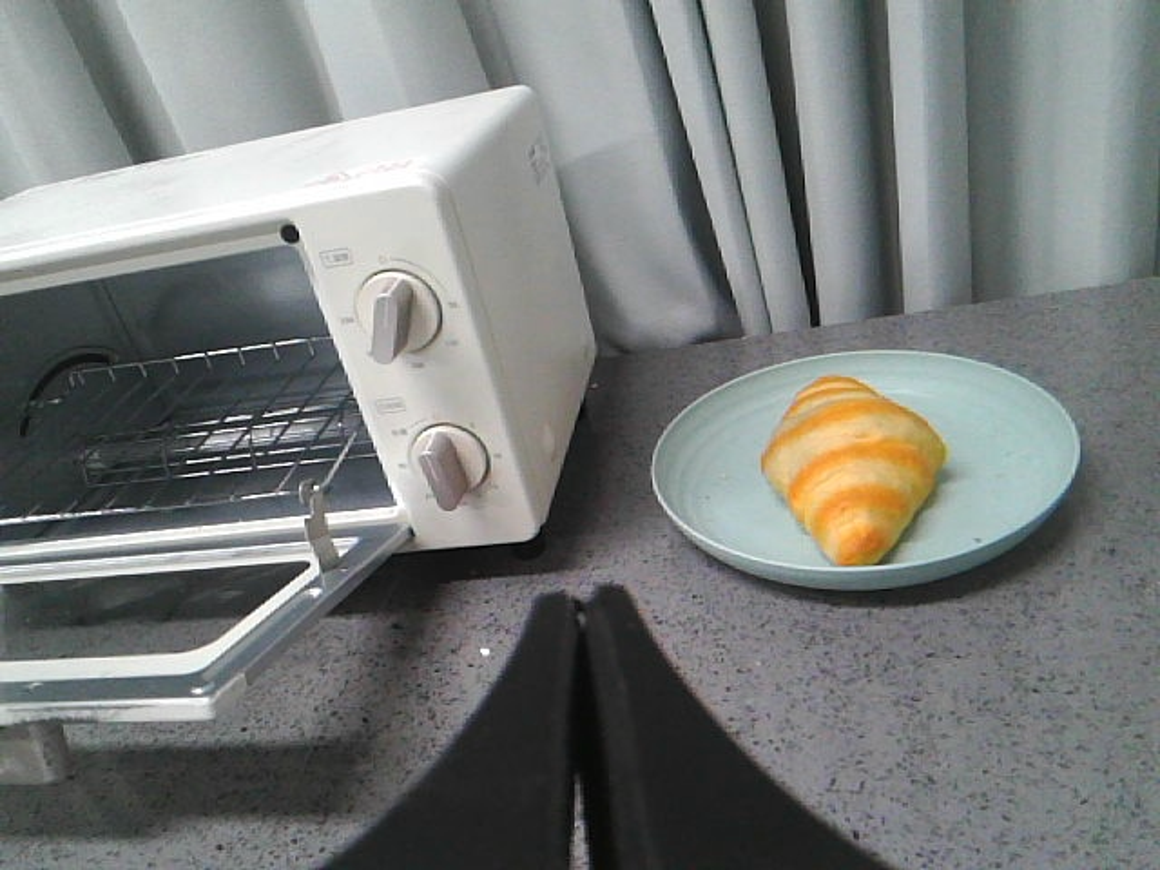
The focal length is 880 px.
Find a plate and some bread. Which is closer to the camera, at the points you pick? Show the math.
Plate: pixel (1012, 439), depth ≈ 44.3 cm
Bread: pixel (852, 457), depth ≈ 40.2 cm
Compare the depths: 40.2 < 44.3
Closer to the camera: bread
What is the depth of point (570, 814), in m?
0.068
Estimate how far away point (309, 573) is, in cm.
39.7
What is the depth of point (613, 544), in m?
0.452
